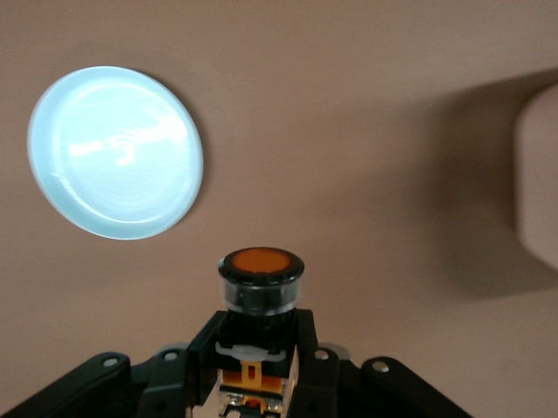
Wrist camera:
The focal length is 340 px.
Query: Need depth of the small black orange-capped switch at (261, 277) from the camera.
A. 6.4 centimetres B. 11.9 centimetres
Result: B.
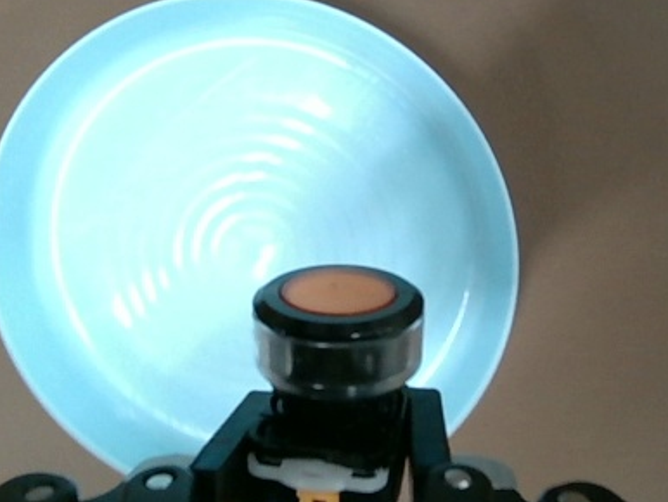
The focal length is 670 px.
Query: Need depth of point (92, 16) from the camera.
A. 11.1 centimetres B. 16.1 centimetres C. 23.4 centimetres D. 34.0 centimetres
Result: C.
